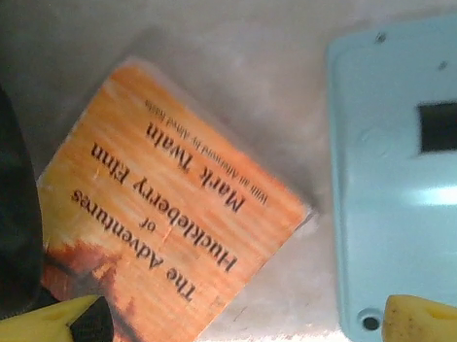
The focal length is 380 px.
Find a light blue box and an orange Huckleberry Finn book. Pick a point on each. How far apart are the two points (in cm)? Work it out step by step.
Light blue box: pixel (449, 176), depth ≈ 14.4 cm
Orange Huckleberry Finn book: pixel (167, 224), depth ≈ 17.5 cm
Offset across the image ≈ 11.5 cm
Depth offset = 17.5 - 14.4 = 3.1 cm
Total distance = √(offset across the image² + depth offset²) = √(11.5² + 3.1²) = 11.9 cm
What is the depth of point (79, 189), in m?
0.177
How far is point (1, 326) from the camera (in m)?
0.074
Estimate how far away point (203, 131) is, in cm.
16.5
